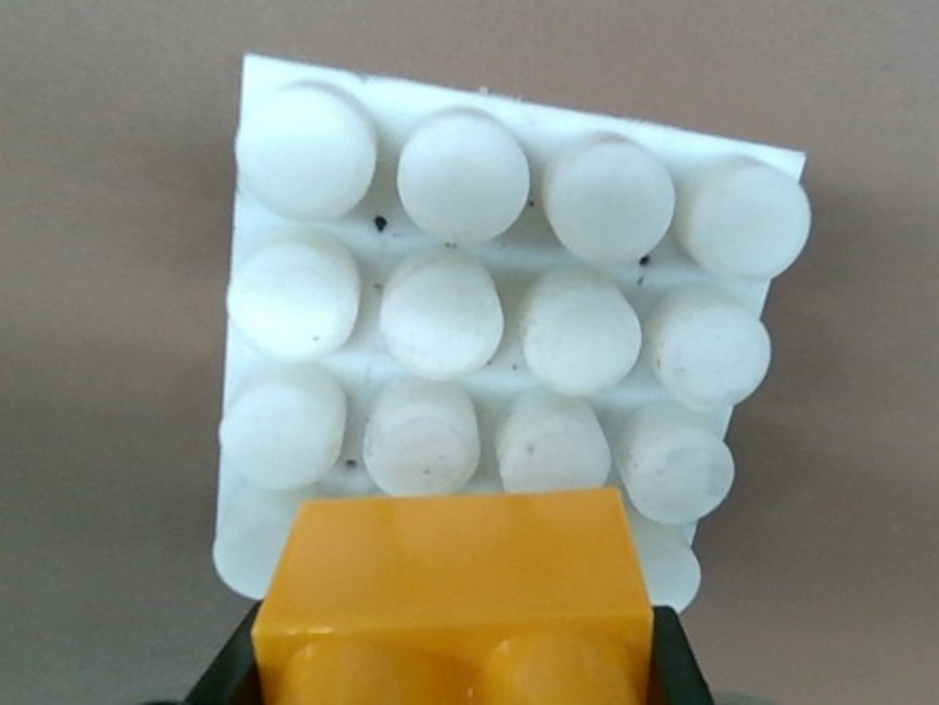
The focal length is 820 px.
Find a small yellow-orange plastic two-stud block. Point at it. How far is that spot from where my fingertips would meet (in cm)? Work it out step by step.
Where the fingertips would meet: at (465, 639), depth: about 16.4 cm
Small yellow-orange plastic two-stud block: at (437, 632), depth: about 12.5 cm
Forward = object depth - fingertip depth = 12.5 - 16.4 = -3.9 cm
Right of the fingertips: about -0.2 cm
Down from the fingertips: about -1.6 cm
Straight-line distance = sqrt(forward^2 + right^2 + down^2) = sqrt((-3.9)^2 + (-0.2)^2 + (-1.6)^2) = 4.2 cm
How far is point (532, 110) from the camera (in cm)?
18.2
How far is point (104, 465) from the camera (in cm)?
20.5
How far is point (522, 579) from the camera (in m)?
0.14
